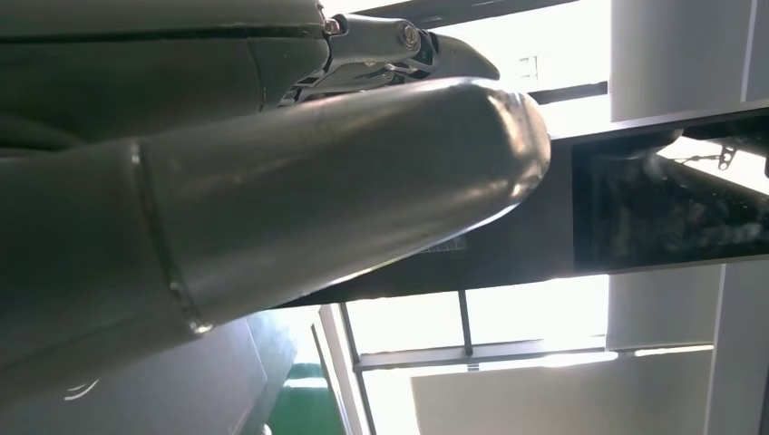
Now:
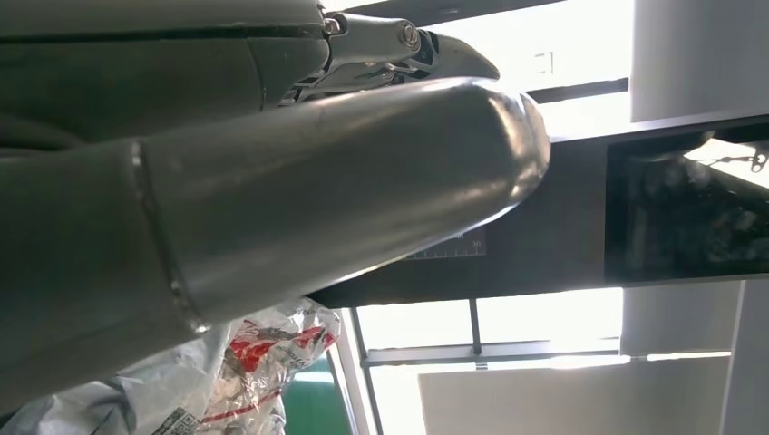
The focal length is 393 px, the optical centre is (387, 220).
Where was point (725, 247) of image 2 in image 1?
[680, 237]
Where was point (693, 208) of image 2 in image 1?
[650, 202]
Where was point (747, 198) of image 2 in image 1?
[697, 192]
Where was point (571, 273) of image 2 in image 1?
[545, 264]
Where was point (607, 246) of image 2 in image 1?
[576, 238]
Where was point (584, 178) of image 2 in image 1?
[553, 176]
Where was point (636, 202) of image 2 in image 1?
[600, 197]
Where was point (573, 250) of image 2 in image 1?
[546, 243]
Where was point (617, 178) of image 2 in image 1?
[582, 175]
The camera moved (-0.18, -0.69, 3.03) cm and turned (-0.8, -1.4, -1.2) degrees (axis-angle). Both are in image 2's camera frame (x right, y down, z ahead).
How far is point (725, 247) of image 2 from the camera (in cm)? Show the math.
In image 1: (680, 237)
Lens distortion: small
Without the rotation = (680, 237) rotated by (0.8, 1.4, 1.2) degrees = (695, 238)
Disparity in x = 695 - 725 = -30 px
Pixels from centre = 695 - 387 = 308 px
Depth = (focal length * move right - pixels from centre * move ahead) / disparity = (393 * (-0.18) - 308 * 3.03) / (-30) = (-70.74 - 933.24) / (-30) = -1003.98 / (-30) = 33.5 cm
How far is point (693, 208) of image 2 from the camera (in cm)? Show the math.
In image 1: (650, 202)
Lens distortion: small
Without the rotation = (650, 202) rotated by (0.8, 1.4, 1.2) degrees = (665, 202)
Disparity in x = 665 - 693 = -28 px
Pixels from centre = 665 - 387 = 278 px
Depth = (focal length * move right - pixels from centre * move ahead) / disparity = (393 * (-0.18) - 278 * 3.03) / (-28) = (-70.74 - 842.34) / (-28) = -913.08 / (-28) = 32.6 cm
